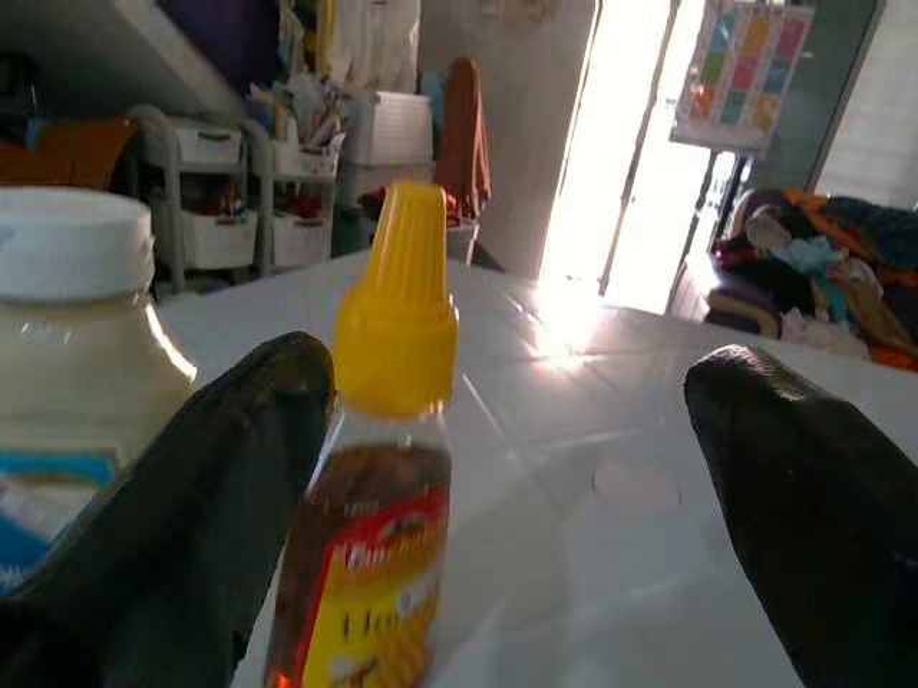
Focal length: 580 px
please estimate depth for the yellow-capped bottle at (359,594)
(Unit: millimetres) Estimated at 150 millimetres.
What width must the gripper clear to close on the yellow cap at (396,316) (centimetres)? I'd estimate 2.5 centimetres.
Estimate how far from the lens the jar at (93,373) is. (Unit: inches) Close to 5.2 inches.
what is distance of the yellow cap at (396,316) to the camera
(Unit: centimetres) The yellow cap at (396,316) sits about 13.3 centimetres away.
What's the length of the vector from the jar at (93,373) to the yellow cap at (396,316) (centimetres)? About 7.2 centimetres, straight-line.
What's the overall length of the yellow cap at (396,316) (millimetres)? 57 millimetres or so.
